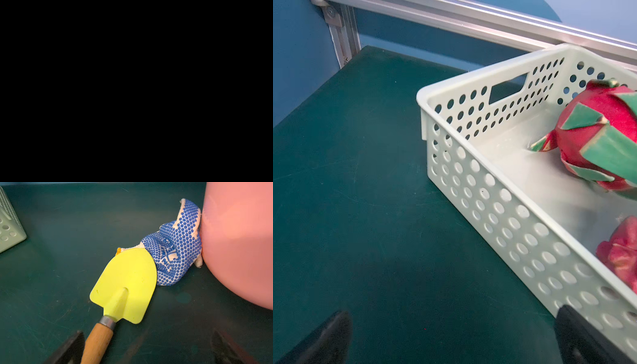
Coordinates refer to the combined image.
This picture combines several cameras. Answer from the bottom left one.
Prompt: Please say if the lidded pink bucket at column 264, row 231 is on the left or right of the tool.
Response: right

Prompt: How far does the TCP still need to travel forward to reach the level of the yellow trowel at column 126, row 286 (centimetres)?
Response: 8.7 centimetres

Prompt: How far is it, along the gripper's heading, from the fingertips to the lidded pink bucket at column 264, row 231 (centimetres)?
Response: 4.2 centimetres

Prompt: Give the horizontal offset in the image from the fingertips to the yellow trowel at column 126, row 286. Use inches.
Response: left by 1.0 inches

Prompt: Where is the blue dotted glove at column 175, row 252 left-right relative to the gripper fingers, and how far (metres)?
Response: right by 0.039 metres

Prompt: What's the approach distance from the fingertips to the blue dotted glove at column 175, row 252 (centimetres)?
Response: 11.0 centimetres

